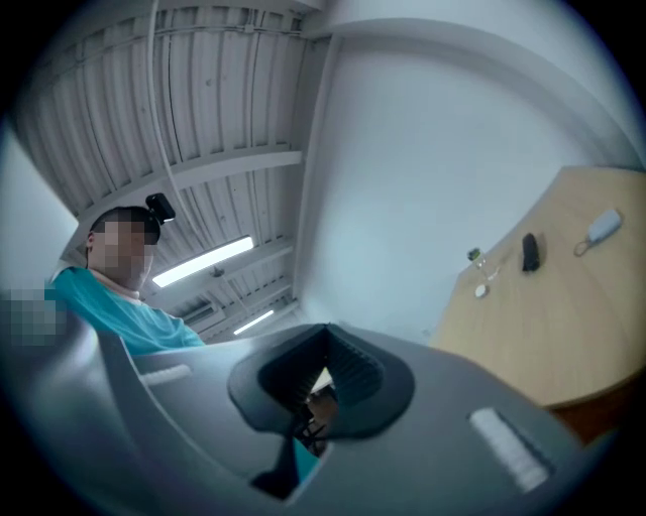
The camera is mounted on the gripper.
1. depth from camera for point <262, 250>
7.9ft
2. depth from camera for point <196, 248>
5.3ft
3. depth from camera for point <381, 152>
3.1ft
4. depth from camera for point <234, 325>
12.1ft
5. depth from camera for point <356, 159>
3.7ft
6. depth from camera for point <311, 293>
10.4ft
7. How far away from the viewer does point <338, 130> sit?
3.6ft
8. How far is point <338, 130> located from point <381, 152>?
1.5ft
